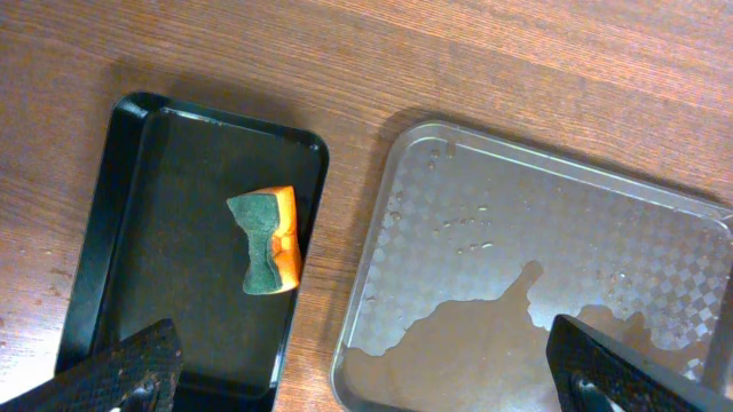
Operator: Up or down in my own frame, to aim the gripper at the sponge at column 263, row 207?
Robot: Down.
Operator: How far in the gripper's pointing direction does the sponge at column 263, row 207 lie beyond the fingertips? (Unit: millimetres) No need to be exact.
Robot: 218 millimetres.
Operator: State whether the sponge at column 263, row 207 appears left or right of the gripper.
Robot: Left.
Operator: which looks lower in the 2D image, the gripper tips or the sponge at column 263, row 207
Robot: The gripper tips.
